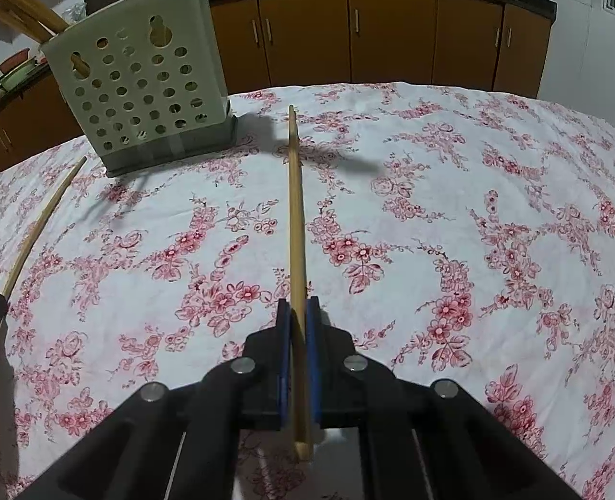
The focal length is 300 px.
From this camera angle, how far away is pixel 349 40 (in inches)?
41.53

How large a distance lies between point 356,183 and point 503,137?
174 mm

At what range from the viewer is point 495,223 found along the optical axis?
160mm

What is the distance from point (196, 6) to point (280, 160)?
0.428 feet

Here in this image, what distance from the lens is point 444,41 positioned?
1.022 meters

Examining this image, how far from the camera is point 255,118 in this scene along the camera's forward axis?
0.255 meters

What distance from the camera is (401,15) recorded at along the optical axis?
37.04 inches

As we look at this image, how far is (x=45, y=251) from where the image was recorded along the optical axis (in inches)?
6.82

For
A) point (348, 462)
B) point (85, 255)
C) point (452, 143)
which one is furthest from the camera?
point (452, 143)

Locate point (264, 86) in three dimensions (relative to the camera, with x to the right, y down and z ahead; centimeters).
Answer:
(-19.7, -76.8, 122.9)

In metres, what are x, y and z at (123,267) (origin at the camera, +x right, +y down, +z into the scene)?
(-0.115, 0.013, 0.158)

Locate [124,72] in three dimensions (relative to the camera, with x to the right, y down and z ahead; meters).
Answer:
(-0.133, -0.128, 0.154)

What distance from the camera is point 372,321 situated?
13.0cm

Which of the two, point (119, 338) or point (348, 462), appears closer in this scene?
point (348, 462)

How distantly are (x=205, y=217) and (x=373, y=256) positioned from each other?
106mm

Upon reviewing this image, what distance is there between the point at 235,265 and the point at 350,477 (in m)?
0.118

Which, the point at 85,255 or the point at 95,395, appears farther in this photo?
the point at 85,255

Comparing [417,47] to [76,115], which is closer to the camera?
[76,115]

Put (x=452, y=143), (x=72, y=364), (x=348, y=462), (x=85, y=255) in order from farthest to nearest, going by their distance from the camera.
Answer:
1. (x=452, y=143)
2. (x=85, y=255)
3. (x=72, y=364)
4. (x=348, y=462)

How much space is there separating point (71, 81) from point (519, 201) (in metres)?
0.351

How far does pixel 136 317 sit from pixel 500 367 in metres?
0.184

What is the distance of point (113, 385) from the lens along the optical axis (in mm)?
113

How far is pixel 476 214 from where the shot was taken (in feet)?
0.544
